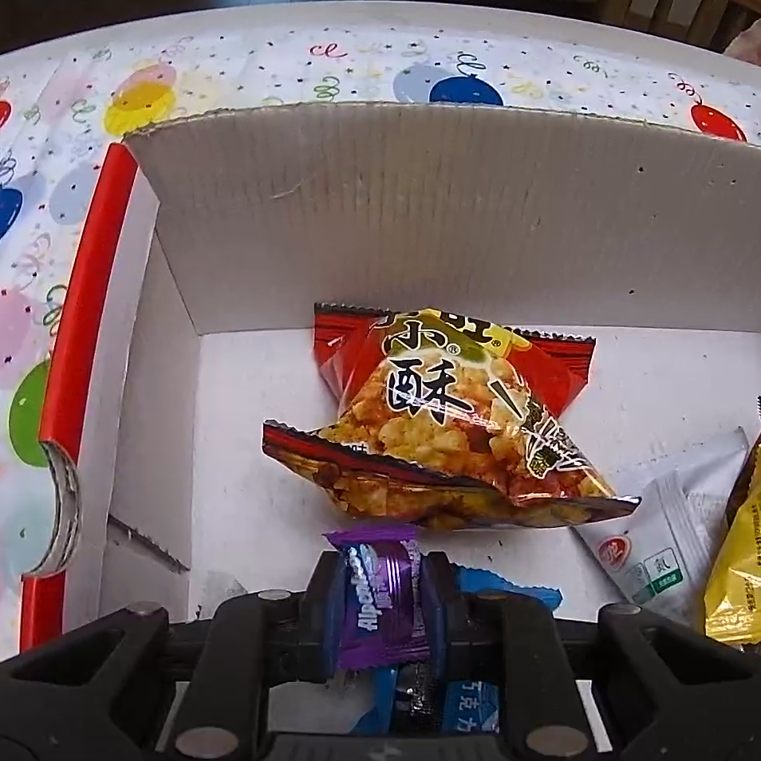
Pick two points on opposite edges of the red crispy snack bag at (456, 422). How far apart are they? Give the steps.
Physical span ≈ 6.5 cm
Endpoints: (440, 527), (473, 318)
Apparent span = sqrt((473 - 440)^2 + (527 - 318)^2) = 212 px
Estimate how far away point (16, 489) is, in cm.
20.5
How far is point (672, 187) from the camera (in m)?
0.169
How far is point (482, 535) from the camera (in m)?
0.205
